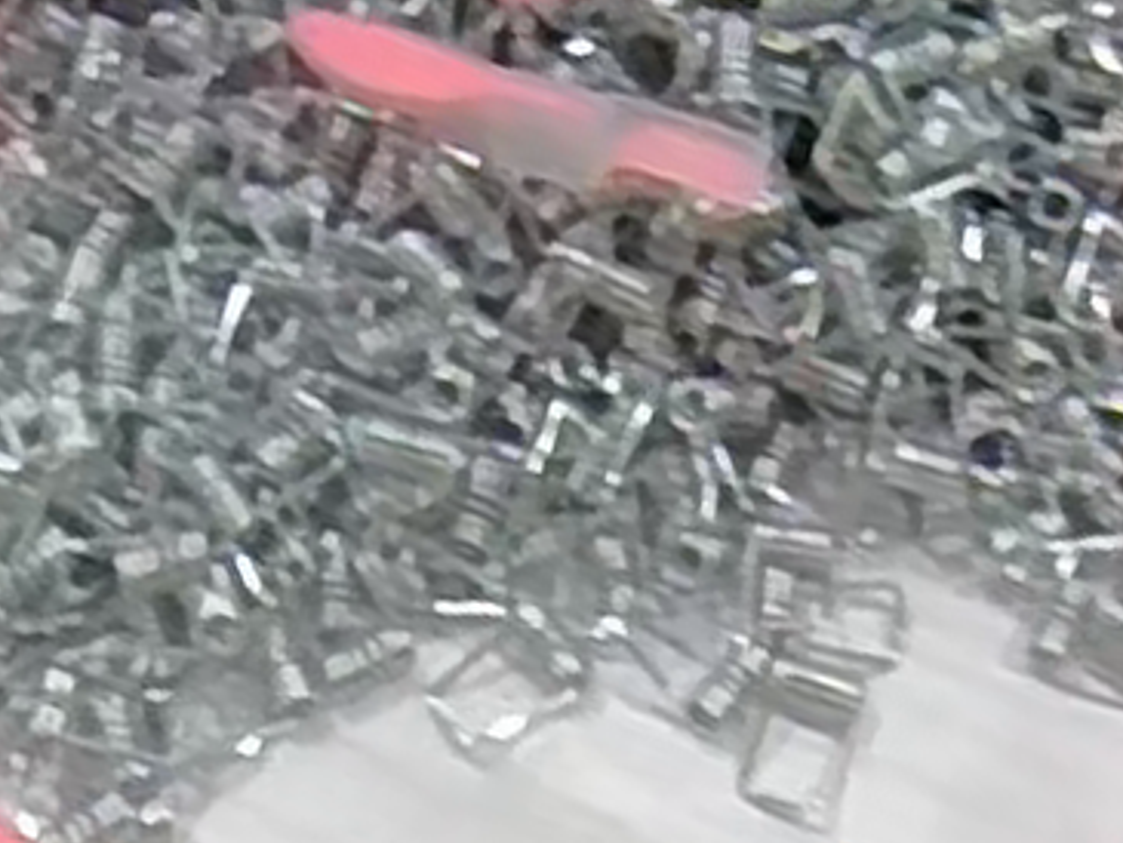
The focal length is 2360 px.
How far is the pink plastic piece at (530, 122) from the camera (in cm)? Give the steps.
Opposite edges: (293, 51), (776, 195)
Physical size ≈ 7.6 cm
Size in pixels = √((776 - 293)² + (195 - 51)²) = 504 px
Depth = focal length · physical size / size in pixels = 2360 · 7.6 / 504 = 35.6 cm
